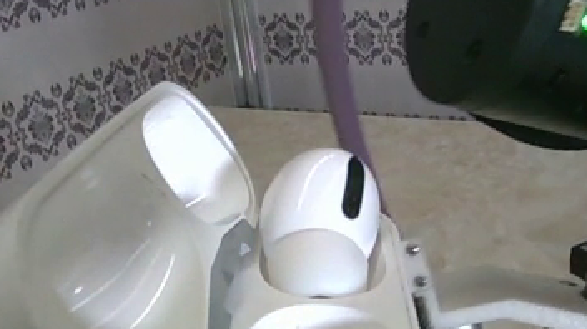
Moving the lid toward the white earbud: is that a move to the left or to the right in this view?
right
Is the white earbud too wide for a 30 millimetres grip?
no
